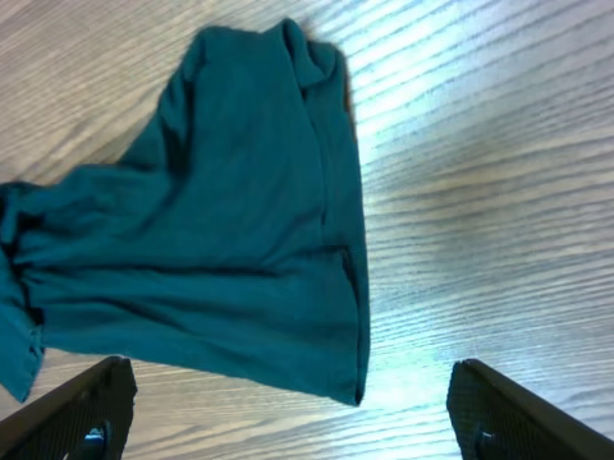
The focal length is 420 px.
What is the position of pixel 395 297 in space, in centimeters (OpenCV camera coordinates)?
(6.1, 4.7, 29.1)

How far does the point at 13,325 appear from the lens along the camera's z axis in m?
0.386

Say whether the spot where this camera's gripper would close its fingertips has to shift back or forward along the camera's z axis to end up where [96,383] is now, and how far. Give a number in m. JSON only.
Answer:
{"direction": "back", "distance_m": 0.018}

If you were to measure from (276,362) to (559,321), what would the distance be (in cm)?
19.8

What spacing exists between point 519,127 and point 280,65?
14.7cm

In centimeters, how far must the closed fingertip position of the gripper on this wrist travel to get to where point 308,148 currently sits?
20.0

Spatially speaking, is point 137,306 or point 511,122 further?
point 137,306

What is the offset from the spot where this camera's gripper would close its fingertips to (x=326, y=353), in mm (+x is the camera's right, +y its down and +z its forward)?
(18, 57, 214)

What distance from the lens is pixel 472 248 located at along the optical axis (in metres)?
0.268

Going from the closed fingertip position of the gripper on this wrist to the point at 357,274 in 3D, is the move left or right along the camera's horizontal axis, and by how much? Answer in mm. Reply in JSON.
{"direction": "right", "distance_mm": 39}

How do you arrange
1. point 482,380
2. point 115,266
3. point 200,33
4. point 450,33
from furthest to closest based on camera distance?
1. point 115,266
2. point 200,33
3. point 450,33
4. point 482,380

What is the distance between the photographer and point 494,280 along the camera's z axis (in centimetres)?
27.0

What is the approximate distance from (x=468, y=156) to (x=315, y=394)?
0.208 m

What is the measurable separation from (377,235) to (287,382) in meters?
0.142

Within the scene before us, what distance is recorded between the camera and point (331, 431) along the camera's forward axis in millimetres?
338

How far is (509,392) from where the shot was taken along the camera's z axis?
7.5 centimetres

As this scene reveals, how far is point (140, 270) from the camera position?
33.8 cm

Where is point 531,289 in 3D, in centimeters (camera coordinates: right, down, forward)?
(14.1, 3.7, 26.5)

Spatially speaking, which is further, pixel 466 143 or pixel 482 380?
pixel 466 143

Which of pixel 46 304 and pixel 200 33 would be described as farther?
pixel 46 304

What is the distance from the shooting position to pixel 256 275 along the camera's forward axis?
31.0cm

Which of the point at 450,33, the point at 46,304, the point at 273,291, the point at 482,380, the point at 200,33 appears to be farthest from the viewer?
the point at 46,304

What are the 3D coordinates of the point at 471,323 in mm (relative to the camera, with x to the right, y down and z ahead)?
(110, 63, 282)

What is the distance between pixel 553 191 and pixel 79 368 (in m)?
0.430

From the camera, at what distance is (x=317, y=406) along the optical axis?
0.335m

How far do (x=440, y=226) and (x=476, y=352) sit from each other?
0.092 m

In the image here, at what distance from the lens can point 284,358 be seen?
1.055ft
